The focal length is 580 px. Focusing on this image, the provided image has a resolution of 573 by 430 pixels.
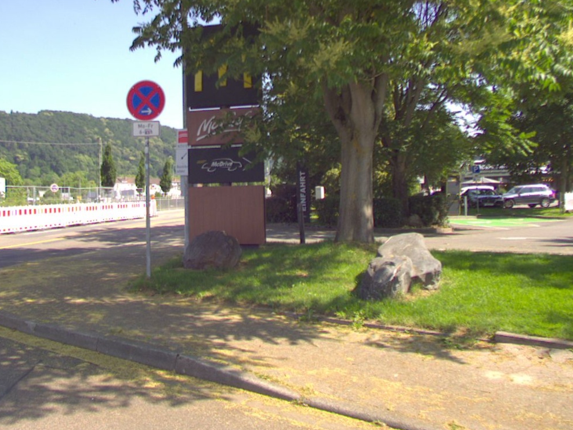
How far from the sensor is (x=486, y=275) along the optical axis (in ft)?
25.5

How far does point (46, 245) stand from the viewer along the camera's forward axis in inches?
676

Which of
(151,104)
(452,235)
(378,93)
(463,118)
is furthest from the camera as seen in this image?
(463,118)

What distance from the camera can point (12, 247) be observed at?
16.2 metres

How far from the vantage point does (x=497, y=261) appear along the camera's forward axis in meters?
8.71

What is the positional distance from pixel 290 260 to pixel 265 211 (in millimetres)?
2234

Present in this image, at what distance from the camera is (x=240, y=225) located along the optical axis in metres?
10.9

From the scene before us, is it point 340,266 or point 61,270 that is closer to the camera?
point 340,266

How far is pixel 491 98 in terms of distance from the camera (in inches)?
975

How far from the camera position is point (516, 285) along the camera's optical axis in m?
7.16

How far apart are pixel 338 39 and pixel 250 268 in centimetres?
364

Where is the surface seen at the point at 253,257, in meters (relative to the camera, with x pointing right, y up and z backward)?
(-0.54, -0.66, -9.16)

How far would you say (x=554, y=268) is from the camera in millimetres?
8202

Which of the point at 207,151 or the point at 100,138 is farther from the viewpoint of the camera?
the point at 100,138

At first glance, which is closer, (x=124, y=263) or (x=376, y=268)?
(x=376, y=268)

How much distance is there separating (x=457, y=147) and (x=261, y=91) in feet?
37.1

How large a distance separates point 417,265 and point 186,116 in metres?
5.56

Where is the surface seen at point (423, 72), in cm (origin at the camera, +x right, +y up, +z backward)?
(169, 177, -772)

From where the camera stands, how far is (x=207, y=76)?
431 inches

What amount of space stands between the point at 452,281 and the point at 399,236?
0.94 metres

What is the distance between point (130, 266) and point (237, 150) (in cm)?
290

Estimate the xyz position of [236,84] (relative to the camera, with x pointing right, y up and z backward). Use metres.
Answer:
(-0.95, 2.41, -10.92)

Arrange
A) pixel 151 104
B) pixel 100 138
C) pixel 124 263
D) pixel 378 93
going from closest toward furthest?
1. pixel 151 104
2. pixel 378 93
3. pixel 124 263
4. pixel 100 138
